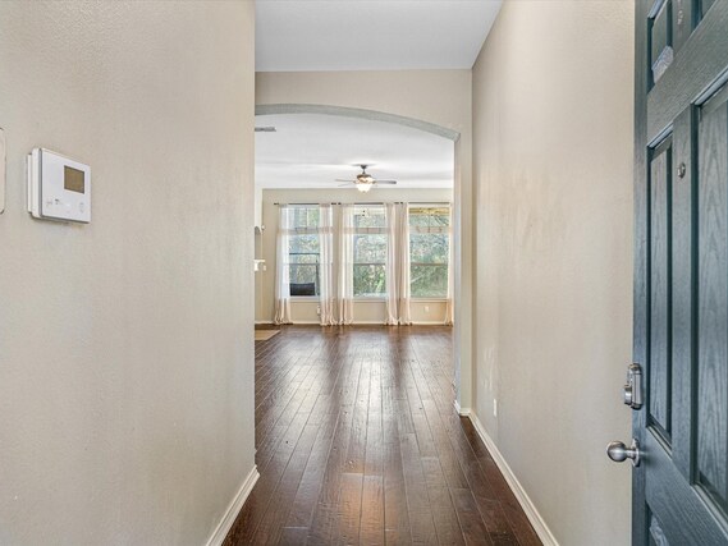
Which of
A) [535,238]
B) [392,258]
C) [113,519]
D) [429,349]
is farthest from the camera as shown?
[392,258]

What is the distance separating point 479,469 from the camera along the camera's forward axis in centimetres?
338

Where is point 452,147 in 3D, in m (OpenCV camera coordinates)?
(1.14, -1.62, 7.23)

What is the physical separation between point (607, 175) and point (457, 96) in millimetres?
2916

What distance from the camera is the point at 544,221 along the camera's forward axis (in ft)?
8.39

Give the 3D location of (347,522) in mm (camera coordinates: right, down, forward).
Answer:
(-80, 1198, 2681)

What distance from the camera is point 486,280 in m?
3.97

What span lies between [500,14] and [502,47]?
209 millimetres

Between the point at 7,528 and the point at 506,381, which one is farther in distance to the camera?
the point at 506,381

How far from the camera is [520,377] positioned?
301cm

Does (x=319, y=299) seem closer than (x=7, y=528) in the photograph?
No

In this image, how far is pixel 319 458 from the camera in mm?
3546

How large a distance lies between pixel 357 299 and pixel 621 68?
33.0ft

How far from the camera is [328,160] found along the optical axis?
8.36m

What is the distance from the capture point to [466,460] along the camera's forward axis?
353 cm

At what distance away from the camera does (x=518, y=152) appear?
304 cm

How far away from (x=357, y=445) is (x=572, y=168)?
2.42 metres

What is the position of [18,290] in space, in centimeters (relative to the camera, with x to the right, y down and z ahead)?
(-64, 3, 103)

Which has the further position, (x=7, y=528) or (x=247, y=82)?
(x=247, y=82)

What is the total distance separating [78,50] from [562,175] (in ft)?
5.91

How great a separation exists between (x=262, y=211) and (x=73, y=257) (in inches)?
414

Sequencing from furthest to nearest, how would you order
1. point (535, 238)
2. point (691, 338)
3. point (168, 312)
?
point (535, 238) → point (168, 312) → point (691, 338)

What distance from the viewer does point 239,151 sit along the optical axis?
2.78 metres
